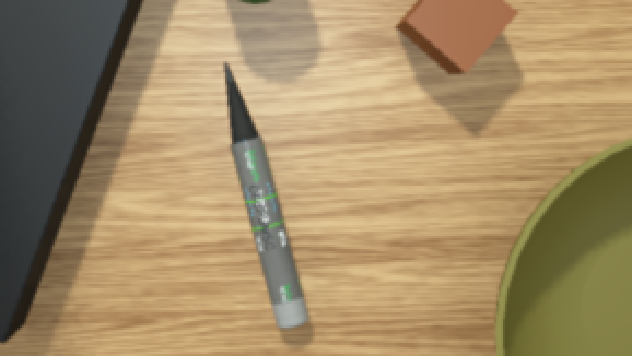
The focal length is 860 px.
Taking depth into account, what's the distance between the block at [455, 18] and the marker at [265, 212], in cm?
12.0 cm.
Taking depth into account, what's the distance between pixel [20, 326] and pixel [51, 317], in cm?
1.5 cm.
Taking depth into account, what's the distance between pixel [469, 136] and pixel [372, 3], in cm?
7.7 cm.
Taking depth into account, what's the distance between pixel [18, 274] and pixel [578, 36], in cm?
27.5 cm.
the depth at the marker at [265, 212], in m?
0.388 m.
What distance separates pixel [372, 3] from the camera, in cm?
39.6 cm.
